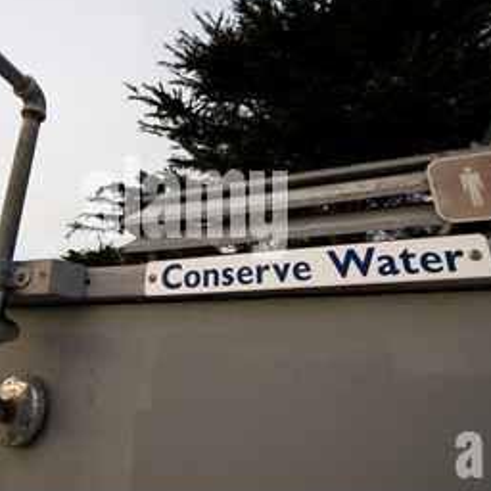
Prompt: The white sign panel at [327, 265] and the wood plank at [303, 227]: distance? (in inches)
Response: 15.4 inches

Prompt: Distance of the white sign panel from the lens? (in inches)
Response: 25.7 inches

